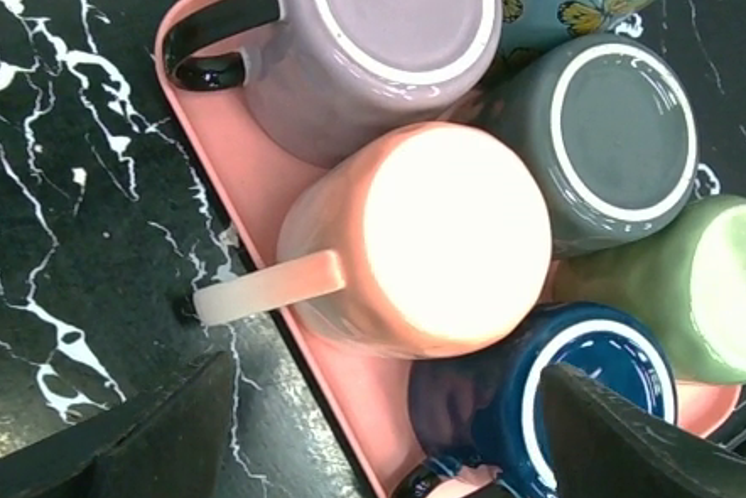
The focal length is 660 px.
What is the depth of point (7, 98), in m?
0.259
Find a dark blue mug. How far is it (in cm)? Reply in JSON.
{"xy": [475, 411], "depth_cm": 25.3}
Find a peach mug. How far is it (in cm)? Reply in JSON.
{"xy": [412, 254], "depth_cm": 21.6}
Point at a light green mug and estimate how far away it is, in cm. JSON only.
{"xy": [723, 284], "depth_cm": 26.7}
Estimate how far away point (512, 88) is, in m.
0.259
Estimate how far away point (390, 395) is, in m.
0.306
